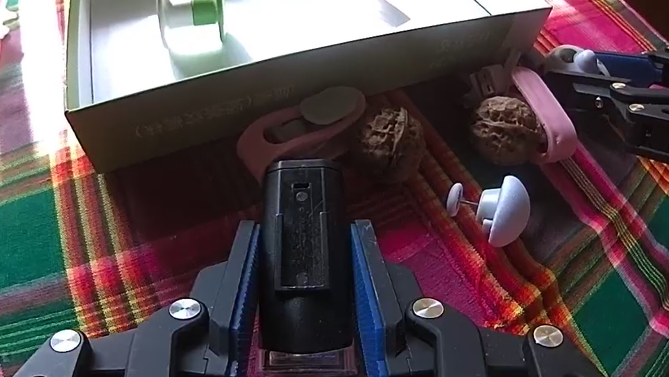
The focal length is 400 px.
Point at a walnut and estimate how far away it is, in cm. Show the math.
Position in the image: (388, 147)
Edge pixels: (375, 178), (404, 108)
Size in pixels = sqrt((404 - 375)^2 + (178 - 108)^2) = 76 px
Real size ≈ 2.7 cm
Depth = focal length * real size / size in pixels = 400 * 2.7 / 76 = 14.2 cm
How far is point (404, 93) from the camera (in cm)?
18.2
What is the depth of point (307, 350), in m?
0.089
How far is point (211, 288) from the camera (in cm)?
8.6
